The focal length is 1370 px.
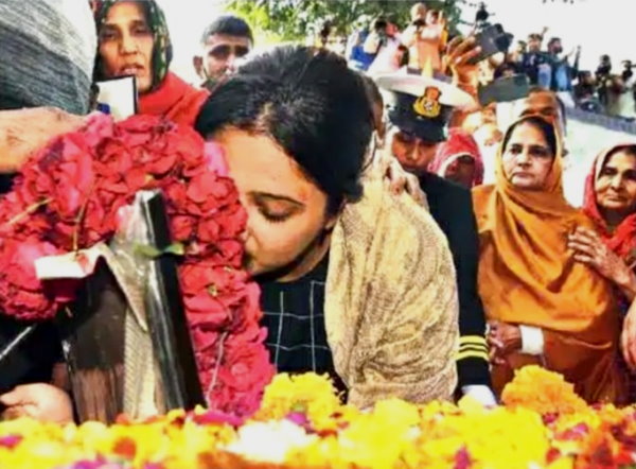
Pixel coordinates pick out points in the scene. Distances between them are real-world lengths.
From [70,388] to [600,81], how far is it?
1362 cm

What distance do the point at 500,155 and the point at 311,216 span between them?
2764 millimetres

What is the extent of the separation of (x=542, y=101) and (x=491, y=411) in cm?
360

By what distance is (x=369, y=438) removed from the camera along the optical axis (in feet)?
5.60

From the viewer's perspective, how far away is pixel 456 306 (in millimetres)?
2701

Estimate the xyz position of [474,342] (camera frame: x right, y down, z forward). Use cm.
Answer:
(39, 27, 341)

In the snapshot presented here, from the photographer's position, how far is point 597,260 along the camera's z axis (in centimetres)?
489

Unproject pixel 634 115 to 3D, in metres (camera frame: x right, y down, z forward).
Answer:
(3.31, -1.25, 14.30)

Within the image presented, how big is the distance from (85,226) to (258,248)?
0.57 meters

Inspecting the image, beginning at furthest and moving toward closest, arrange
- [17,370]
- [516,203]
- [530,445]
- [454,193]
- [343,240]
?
[516,203] → [454,193] → [343,240] → [17,370] → [530,445]

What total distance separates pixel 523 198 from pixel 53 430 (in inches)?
136

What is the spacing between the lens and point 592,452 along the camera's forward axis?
1.74 metres

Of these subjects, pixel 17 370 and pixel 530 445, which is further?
pixel 17 370

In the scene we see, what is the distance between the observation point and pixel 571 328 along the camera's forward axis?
15.9 feet

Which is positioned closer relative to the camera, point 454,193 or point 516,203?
point 454,193

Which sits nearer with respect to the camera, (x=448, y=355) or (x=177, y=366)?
(x=177, y=366)

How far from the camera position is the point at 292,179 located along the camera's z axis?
2.30 meters

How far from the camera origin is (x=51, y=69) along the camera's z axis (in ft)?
7.61

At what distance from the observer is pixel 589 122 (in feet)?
36.6

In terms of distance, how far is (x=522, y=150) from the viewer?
4961 millimetres

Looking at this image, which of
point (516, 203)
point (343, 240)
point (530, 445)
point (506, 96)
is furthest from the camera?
point (506, 96)

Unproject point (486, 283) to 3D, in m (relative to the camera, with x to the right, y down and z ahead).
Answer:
(0.59, 0.17, 4.77)

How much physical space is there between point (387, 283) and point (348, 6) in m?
19.0
